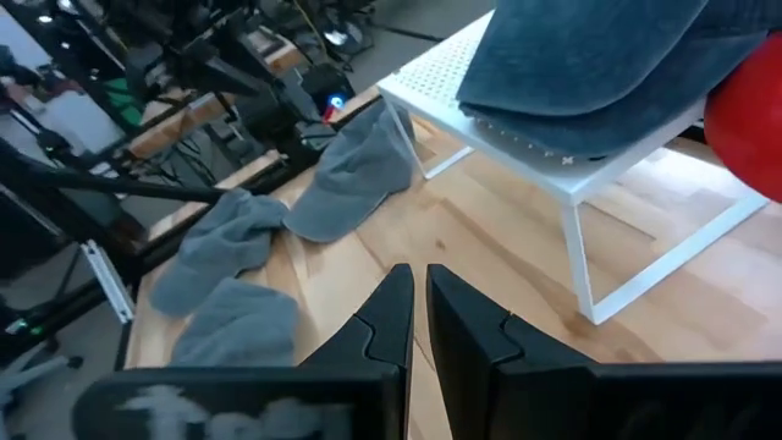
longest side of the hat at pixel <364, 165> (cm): 21
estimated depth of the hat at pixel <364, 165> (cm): 58
